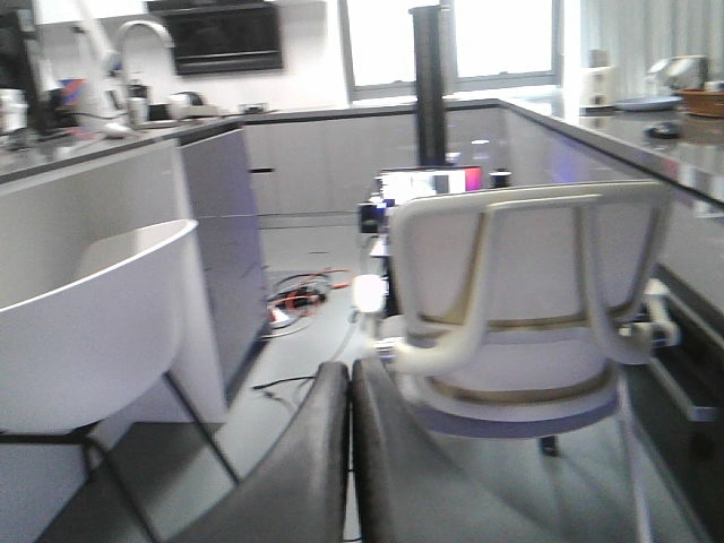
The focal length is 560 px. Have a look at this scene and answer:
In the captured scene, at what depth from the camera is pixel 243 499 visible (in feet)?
0.23

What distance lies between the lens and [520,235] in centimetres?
87.3

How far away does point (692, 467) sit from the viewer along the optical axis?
3.965 feet

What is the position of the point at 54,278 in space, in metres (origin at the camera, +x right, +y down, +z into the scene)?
(-0.761, 0.086, 1.460)

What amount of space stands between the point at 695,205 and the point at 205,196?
1.37 m

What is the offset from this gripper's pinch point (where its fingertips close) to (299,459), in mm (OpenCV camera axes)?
(-7, 0, -41)

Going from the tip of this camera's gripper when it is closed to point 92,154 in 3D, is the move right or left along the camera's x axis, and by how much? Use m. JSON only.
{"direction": "left", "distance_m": 0.550}

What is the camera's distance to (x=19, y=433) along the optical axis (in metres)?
1.13

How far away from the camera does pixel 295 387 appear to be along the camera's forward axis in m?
2.06

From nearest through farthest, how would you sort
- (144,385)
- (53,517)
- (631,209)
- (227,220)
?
(631,209) < (144,385) < (53,517) < (227,220)

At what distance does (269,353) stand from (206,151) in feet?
2.96

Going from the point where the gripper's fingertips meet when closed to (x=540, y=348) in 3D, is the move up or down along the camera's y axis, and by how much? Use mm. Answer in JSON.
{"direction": "down", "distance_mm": 150}

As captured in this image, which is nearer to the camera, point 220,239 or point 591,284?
point 591,284

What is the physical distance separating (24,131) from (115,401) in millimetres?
863

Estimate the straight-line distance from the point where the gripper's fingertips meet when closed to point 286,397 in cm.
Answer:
195.5

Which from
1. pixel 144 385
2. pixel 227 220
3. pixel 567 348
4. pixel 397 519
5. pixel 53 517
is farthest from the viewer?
pixel 227 220

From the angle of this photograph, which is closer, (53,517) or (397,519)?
(397,519)

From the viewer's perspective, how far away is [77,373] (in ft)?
3.29

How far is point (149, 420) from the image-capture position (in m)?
1.93

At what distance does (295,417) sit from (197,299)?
175.4cm

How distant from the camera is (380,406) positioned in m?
0.09

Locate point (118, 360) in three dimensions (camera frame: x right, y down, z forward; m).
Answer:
(-0.431, 0.215, 1.054)

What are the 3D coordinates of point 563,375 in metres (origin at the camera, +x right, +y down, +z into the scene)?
(0.390, 0.235, 1.022)

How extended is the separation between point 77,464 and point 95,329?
2.687 ft

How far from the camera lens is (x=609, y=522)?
1311mm

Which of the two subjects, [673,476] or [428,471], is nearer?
[428,471]

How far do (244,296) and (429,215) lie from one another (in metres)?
1.45
